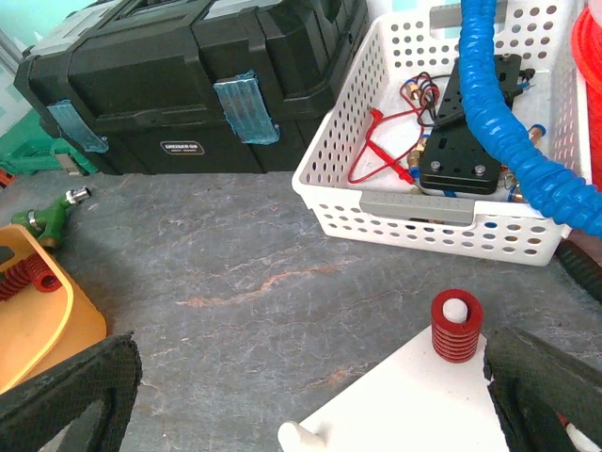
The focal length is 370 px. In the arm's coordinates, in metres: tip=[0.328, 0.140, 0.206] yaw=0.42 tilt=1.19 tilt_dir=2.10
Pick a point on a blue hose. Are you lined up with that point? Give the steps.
Blue hose: at (552, 188)
Spot straight below the gripper: below the image
Offset right in the image: about 0.123 m
Offset up in the image: about 0.113 m
Image right, in the arm's axes = (cos(yaw), sin(yaw)) = (cos(0.42), sin(0.42)) = (0.913, 0.408)
Image up, in the arm's axes = (-sin(yaw), cos(yaw)) = (-0.408, 0.913)
Move = offset right * image right + offset up * image up = 0.123 * (0.913, 0.408) + 0.113 * (-0.408, 0.913) = (0.066, 0.153) m
New position = tip + move = (0.328, 0.140) + (0.066, 0.153) = (0.394, 0.293) m
Distance to move = sqrt(0.066^2 + 0.153^2) = 0.167 m
Lined up (within 0.02 m)? 0.167 >= 0.02, so no
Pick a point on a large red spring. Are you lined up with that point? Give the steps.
Large red spring: at (454, 339)
Spot straight below the gripper: below the image
Offset right in the image: about 0.056 m
Offset up in the image: about 0.053 m
Image right, in the arm's axes = (cos(yaw), sin(yaw)) = (cos(0.42), sin(0.42)) = (0.913, 0.408)
Image up, in the arm's axes = (-sin(yaw), cos(yaw)) = (-0.408, 0.913)
Move = offset right * image right + offset up * image up = 0.056 * (0.913, 0.408) + 0.053 * (-0.408, 0.913) = (0.030, 0.071) m
New position = tip + move = (0.328, 0.140) + (0.030, 0.071) = (0.358, 0.211) m
Distance to move = sqrt(0.030^2 + 0.071^2) = 0.077 m
Lined up (within 0.02 m)? 0.077 >= 0.02, so no
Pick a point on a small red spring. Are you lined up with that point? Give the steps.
Small red spring: at (42, 278)
Spot straight below the gripper: below the image
Offset right in the image: about -0.360 m
Offset up in the image: about 0.184 m
Image right, in the arm's axes = (cos(yaw), sin(yaw)) = (cos(0.42), sin(0.42)) = (0.913, 0.408)
Image up, in the arm's axes = (-sin(yaw), cos(yaw)) = (-0.408, 0.913)
Move = offset right * image right + offset up * image up = -0.360 * (0.913, 0.408) + 0.184 * (-0.408, 0.913) = (-0.404, 0.021) m
New position = tip + move = (0.328, 0.140) + (-0.404, 0.021) = (-0.076, 0.161) m
Distance to move = sqrt((-0.404)^2 + 0.021^2) = 0.405 m
Lined up (within 0.02 m)? 0.405 >= 0.02, so no
